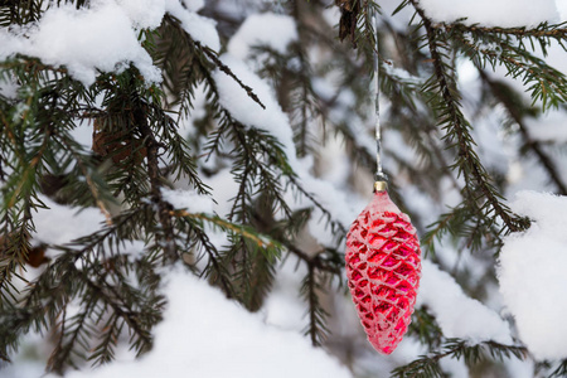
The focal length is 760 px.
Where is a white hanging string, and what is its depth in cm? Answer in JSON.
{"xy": [377, 106], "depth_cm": 37.8}
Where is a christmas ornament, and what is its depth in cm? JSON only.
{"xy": [383, 258], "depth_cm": 36.2}
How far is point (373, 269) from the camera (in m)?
0.36
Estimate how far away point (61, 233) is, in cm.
50.9
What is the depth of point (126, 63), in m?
0.35
